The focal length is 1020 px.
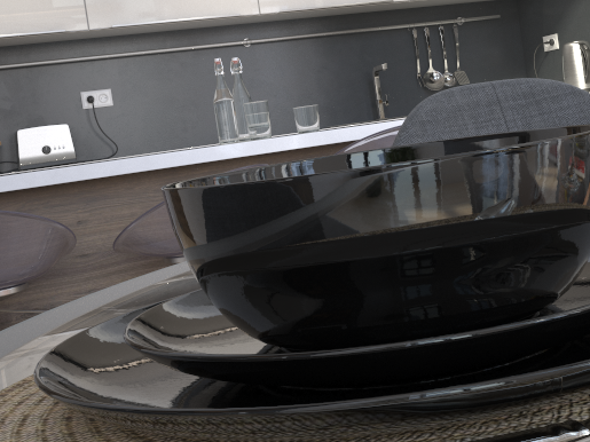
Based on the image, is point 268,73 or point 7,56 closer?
point 7,56

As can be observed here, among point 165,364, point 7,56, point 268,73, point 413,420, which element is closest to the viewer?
point 413,420

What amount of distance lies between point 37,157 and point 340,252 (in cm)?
473

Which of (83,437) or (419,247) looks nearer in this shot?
(419,247)

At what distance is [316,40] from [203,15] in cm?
76

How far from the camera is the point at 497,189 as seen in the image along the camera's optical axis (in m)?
0.29

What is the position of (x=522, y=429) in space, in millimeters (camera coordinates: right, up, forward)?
(61, -56, 269)

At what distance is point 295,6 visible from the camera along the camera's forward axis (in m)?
5.06

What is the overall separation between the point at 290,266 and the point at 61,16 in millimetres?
4647

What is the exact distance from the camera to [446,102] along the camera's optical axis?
1.38 meters

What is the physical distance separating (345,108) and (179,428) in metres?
5.28

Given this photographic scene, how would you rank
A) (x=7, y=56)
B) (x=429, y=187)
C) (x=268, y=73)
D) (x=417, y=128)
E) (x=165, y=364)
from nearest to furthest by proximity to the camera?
(x=429, y=187), (x=165, y=364), (x=417, y=128), (x=7, y=56), (x=268, y=73)

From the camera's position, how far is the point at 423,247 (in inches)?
11.5

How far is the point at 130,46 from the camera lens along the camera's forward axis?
5139mm

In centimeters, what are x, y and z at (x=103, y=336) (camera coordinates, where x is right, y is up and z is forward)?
(-7, -4, 41)

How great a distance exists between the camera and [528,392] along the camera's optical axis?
0.81 ft

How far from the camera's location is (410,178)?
29cm

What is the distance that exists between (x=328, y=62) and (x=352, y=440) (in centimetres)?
526

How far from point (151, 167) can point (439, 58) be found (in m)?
3.20

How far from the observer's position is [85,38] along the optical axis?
199 inches

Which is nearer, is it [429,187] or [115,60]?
[429,187]

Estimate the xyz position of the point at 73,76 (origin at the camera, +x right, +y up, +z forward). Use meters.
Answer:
(-1.08, 0.71, 5.07)

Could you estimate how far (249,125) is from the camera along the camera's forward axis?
3161 millimetres
